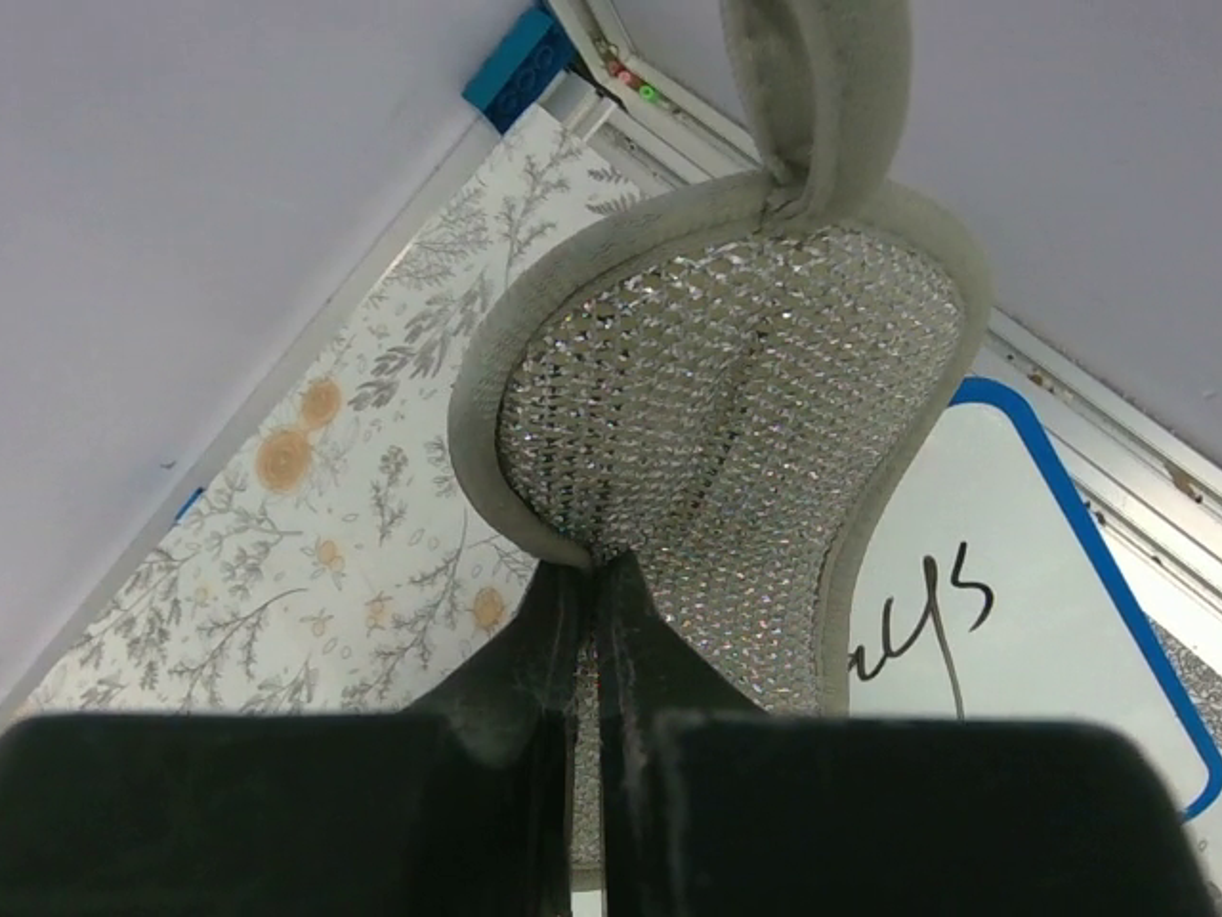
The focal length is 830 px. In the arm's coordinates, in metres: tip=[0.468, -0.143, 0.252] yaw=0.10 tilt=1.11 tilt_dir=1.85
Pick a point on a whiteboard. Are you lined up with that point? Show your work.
Whiteboard: pixel (1028, 648)
Spot straight below the gripper: (589, 569)
Gap right in the picture: about 0.087 m
Gap up in the picture: about -0.016 m
Picture right, in the arm's axes = (cos(yaw), sin(yaw)) = (cos(0.10), sin(0.10)) = (0.995, 0.100)
Picture up, in the arm's axes = (-sin(yaw), cos(yaw)) = (-0.100, 0.995)
Move = gap right * picture right + gap up * picture up = 0.087 * (0.995, 0.100) + (-0.016) * (-0.100, 0.995) = (0.088, -0.007) m
Target = tip + move = (0.468, -0.143) + (0.088, -0.007) = (0.556, -0.150) m
Length of the move = sqrt(0.088^2 + (-0.007)^2) = 0.088 m
Lined up (within 0.02 m)? 0.088 >= 0.02, so no
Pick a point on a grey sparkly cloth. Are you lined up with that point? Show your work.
Grey sparkly cloth: pixel (724, 352)
Spot straight below the gripper: (589, 569)
Gap right in the picture: about 0.033 m
Gap up in the picture: about 0.026 m
Picture right, in the arm's axes = (cos(yaw), sin(yaw)) = (cos(0.10), sin(0.10)) = (0.995, 0.100)
Picture up, in the arm's axes = (-sin(yaw), cos(yaw)) = (-0.100, 0.995)
Move = gap right * picture right + gap up * picture up = 0.033 * (0.995, 0.100) + 0.026 * (-0.100, 0.995) = (0.030, 0.029) m
Target = tip + move = (0.468, -0.143) + (0.030, 0.029) = (0.498, -0.114) m
Length of the move = sqrt(0.030^2 + 0.029^2) = 0.042 m
Lined up (within 0.02 m)? 0.042 >= 0.02, so no
